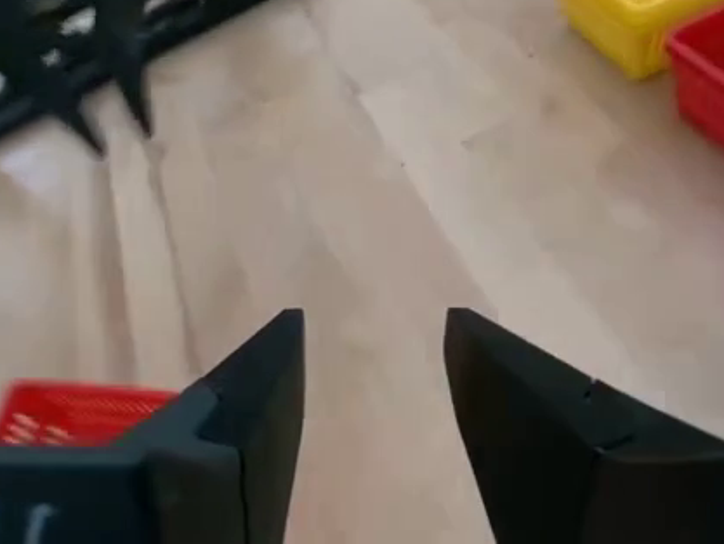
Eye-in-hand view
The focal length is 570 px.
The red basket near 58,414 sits 13 in from the gripper's fingertips.
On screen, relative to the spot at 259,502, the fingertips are higher.
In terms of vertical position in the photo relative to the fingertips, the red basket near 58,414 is further down.
